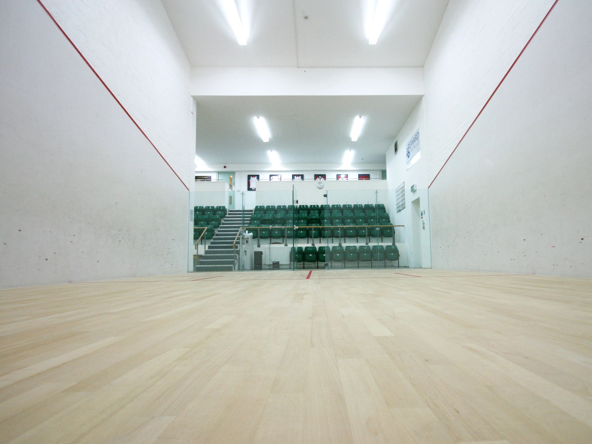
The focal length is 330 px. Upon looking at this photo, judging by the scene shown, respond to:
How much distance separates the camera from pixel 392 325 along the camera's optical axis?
90cm

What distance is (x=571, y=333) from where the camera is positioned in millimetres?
731

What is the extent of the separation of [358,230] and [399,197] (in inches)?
60.6

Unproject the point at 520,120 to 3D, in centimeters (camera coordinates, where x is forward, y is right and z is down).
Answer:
(310, 220, -99)

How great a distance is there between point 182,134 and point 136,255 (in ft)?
8.21

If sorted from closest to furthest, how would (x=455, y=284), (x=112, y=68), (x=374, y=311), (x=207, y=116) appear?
(x=374, y=311)
(x=455, y=284)
(x=112, y=68)
(x=207, y=116)

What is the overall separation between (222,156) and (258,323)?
1001 cm

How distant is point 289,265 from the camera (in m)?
5.87

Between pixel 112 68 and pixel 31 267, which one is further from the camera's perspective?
pixel 112 68

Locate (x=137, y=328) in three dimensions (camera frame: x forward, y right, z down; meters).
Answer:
(0.94, -0.43, 0.30)

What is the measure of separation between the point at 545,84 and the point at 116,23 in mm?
4564

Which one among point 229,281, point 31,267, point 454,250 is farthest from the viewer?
point 454,250

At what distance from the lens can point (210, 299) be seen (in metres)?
1.66

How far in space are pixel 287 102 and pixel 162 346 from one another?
6.35m

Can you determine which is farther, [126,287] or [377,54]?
[377,54]

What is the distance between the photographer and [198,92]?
630 centimetres

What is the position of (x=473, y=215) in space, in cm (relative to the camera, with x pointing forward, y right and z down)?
(421, 234, -9)

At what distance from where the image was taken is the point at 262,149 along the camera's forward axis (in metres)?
9.66

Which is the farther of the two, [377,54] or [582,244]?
[377,54]

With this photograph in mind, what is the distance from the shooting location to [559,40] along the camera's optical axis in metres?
2.59

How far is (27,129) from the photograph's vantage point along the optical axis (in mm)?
2676

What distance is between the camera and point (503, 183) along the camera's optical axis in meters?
3.41

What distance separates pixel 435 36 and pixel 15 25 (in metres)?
5.61
